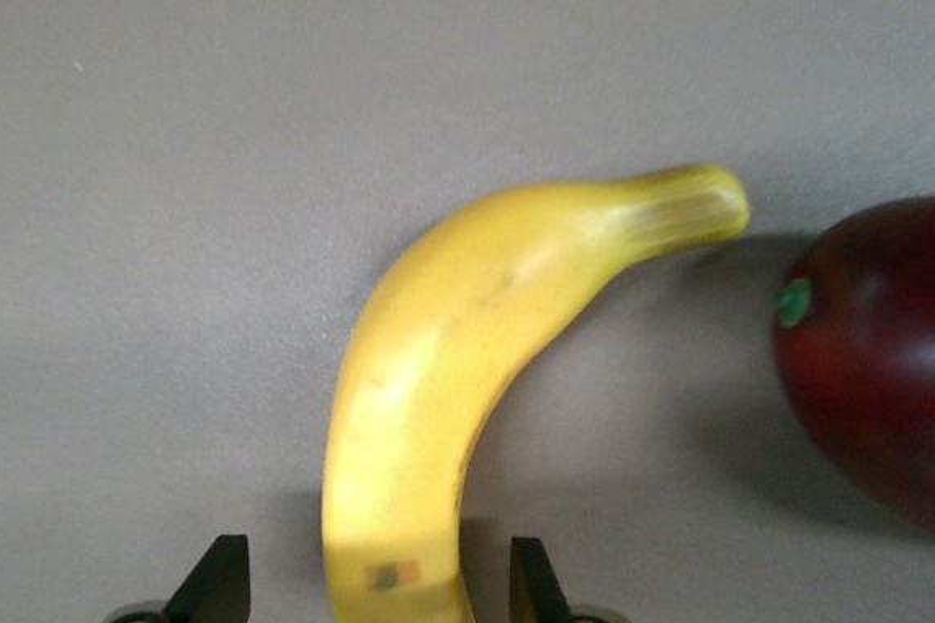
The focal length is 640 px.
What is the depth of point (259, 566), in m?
0.185
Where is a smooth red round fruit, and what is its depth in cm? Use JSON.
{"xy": [854, 336], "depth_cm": 10.9}
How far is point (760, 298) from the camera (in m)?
0.150
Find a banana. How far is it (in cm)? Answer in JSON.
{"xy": [497, 278], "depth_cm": 13.2}
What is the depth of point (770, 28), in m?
0.144
